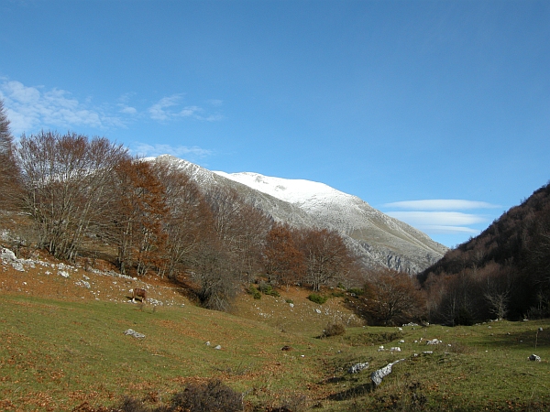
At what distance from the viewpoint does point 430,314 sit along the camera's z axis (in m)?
59.2

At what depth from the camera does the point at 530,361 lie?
14125 mm

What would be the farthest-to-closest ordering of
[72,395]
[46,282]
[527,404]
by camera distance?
[46,282], [72,395], [527,404]

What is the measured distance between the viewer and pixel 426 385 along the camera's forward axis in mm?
11359

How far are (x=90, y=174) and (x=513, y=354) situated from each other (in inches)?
1609

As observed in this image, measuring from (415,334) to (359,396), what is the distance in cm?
2048

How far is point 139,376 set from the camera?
14.5m

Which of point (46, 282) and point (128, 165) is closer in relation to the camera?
point (46, 282)

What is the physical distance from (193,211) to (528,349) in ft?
143

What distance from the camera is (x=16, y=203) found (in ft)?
123

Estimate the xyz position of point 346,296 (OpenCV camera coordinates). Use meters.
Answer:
(14.62, 18.58, 72.56)

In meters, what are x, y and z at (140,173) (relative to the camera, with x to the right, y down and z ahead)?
(-17.00, -4.12, 44.62)

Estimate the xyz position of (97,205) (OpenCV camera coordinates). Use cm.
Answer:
(-2080, -5, 4134)

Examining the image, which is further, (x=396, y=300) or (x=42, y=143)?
(x=396, y=300)

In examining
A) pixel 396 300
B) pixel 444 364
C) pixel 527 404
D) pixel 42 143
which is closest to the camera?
pixel 527 404

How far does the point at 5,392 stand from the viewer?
10359 mm

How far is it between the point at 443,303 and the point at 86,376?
5667 cm

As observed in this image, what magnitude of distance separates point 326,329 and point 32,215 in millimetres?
33270

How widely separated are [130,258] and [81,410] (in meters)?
36.1

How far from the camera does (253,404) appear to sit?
12320mm

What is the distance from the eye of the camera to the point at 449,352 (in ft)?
54.3

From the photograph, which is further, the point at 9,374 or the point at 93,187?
the point at 93,187

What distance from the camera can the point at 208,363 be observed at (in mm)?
19188
